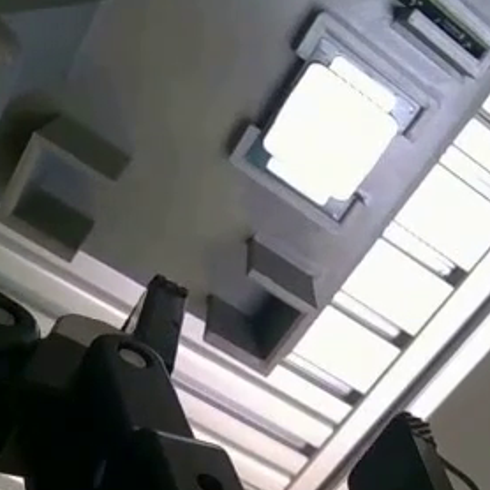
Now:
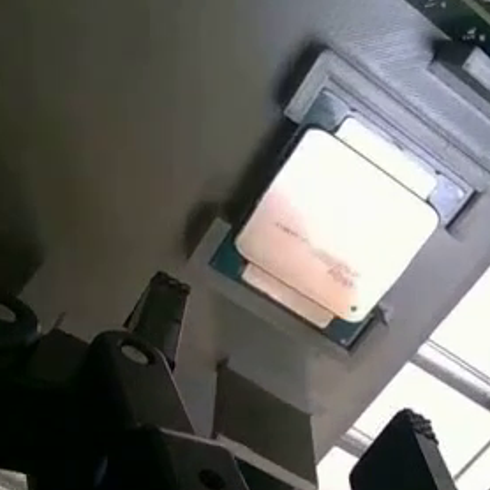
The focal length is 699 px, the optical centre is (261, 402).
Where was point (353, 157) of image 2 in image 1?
[341, 83]
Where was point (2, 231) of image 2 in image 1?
[104, 136]
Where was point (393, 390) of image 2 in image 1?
[370, 259]
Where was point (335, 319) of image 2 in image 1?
[330, 199]
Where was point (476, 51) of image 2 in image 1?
[416, 12]
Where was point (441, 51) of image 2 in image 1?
[398, 14]
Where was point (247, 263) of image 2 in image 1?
[270, 157]
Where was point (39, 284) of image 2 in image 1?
[127, 175]
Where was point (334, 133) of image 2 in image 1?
[328, 66]
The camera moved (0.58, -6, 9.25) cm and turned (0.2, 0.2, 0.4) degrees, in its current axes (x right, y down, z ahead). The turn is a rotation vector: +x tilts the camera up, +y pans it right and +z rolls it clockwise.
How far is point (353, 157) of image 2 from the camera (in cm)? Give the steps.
Match in image 1: (341, 83)
Lens distortion: small
With the camera's turn undone = (341, 83) rotated by (-0.2, -0.2, -0.4) degrees = (336, 86)
Shift in y = 86 - 157 = -71 px
Pixels from centre = 86 - 402 = -316 px
Depth = (focal length × move down - pixels from centre × move ahead) / shift = (699 × (-6) - (-316) × 9.25) / (-71) = (-4194 - (-2923)) / (-71) = -1271 / (-71) = 17.9 cm
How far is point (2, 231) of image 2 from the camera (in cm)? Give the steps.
Match in image 1: (104, 136)
Lens distortion: small
With the camera's turn undone = (104, 136) rotated by (-0.2, -0.2, -0.4) degrees = (100, 140)
Shift in x = 100 - 2 = 98 px
Pixels from centre = 100 - 261 = -161 px
Depth = (focal length × move right - pixels from centre × move ahead) / shift = (699 × 0.58 - (-161) × 9.25) / 98 = (405.42 - (-1489.25)) / 98 = 1894.67 / 98 = 19.3 cm
